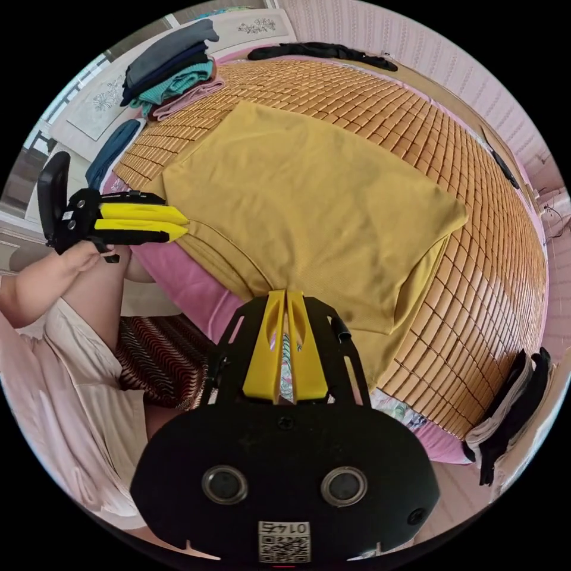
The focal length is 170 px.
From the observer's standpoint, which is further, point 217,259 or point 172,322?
point 172,322

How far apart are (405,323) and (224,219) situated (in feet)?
0.750

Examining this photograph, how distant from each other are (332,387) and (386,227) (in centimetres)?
16.6

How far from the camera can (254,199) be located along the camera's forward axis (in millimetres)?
172

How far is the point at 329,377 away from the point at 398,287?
0.133m

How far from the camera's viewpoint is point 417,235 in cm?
14.6

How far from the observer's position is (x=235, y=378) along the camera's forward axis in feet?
0.203

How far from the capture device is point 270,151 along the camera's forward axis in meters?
0.176

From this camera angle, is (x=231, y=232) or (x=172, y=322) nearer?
(x=231, y=232)

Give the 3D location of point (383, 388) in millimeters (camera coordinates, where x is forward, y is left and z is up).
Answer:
(147, -105, -106)

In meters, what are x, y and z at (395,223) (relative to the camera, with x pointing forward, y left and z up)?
(0.150, -0.118, 0.073)

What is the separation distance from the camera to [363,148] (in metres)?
0.165

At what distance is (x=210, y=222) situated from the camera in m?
0.177

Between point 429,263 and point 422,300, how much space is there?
0.137ft

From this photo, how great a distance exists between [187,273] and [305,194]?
166 mm

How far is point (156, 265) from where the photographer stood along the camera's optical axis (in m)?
0.195

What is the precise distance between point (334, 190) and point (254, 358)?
7.13 inches

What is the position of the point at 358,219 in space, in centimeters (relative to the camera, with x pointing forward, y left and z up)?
(15.6, -7.5, 7.5)

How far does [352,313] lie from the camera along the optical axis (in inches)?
5.96

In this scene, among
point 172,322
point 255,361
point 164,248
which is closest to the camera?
point 255,361

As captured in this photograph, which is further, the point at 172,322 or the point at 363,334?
the point at 172,322

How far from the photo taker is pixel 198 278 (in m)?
0.179

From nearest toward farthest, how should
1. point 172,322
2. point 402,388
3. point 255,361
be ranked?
point 255,361, point 402,388, point 172,322
